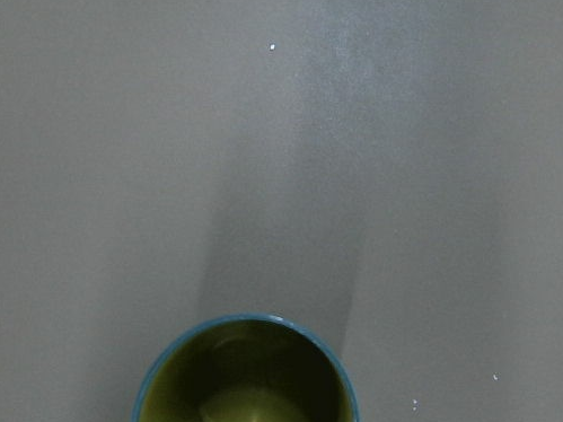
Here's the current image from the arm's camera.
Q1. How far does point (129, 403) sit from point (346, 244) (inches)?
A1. roughly 5.9 in

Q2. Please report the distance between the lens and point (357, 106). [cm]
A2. roughly 31.3 cm

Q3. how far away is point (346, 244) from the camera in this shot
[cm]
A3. roughly 29.9 cm

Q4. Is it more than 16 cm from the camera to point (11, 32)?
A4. yes

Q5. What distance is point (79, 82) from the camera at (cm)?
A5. roughly 31.8 cm

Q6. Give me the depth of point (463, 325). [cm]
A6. roughly 29.0 cm

